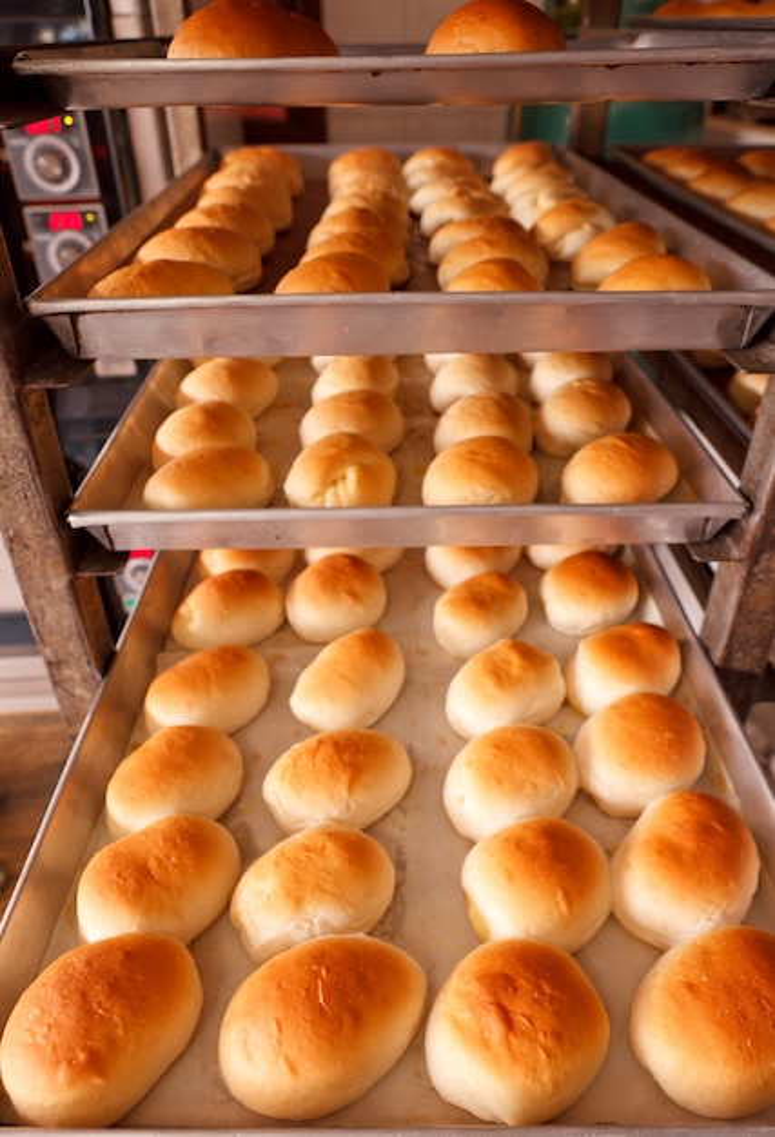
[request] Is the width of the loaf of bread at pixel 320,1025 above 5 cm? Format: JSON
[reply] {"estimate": true}
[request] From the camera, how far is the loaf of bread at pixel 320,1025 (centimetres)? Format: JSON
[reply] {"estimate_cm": 57.3}
